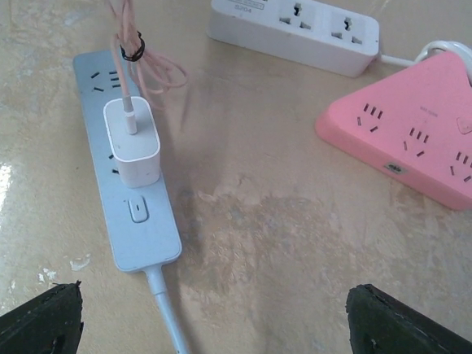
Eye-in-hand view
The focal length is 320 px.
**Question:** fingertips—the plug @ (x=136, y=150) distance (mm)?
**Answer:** 112 millimeters from the fingertips.

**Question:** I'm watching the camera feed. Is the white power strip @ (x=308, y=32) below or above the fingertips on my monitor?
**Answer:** In the image, the white power strip @ (x=308, y=32) is above the fingertips.

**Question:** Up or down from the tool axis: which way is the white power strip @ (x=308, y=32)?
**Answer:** The gripper should go up.

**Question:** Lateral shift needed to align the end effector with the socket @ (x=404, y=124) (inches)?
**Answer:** Probably 6.1 inches right.

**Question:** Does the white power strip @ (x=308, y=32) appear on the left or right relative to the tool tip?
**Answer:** From what I can see, right.

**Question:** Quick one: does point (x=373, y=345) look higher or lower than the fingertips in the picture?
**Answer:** In the picture, point (x=373, y=345) appears lower than the fingertips.

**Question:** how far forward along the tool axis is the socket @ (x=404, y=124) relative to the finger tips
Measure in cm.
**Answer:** It's 18.7 centimeters.

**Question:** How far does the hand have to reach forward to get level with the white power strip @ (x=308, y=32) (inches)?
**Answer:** 9.8 inches along the approach axis.

